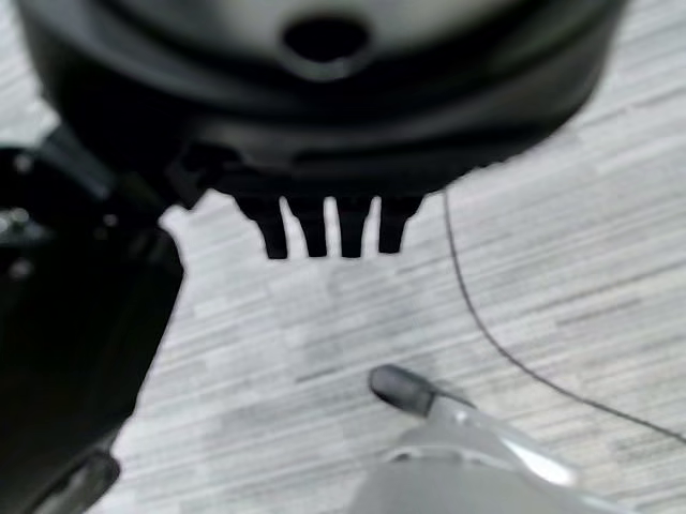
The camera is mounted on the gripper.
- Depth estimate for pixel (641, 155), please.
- That's 555mm.
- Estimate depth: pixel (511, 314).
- The depth is 569mm.
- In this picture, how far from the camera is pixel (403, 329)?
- 596mm.
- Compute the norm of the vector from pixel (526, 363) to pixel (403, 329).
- Roughly 215mm.
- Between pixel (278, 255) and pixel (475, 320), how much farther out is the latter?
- About 407mm further away.
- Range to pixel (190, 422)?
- Depth: 685mm.
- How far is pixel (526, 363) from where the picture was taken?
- About 558mm.
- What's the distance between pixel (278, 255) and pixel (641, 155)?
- The distance is about 699mm.
